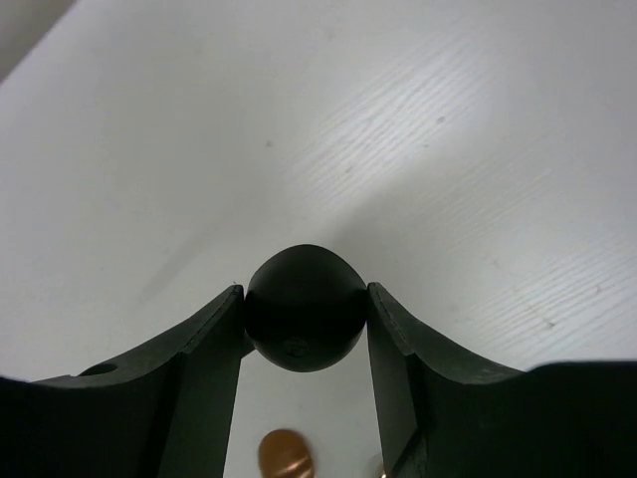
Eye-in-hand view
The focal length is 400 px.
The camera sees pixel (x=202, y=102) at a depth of 281 millimeters.
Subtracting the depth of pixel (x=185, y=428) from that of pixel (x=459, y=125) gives 178 millimeters.
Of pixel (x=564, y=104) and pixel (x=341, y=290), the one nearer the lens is pixel (x=341, y=290).
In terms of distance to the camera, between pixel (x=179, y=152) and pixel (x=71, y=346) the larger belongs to pixel (x=71, y=346).
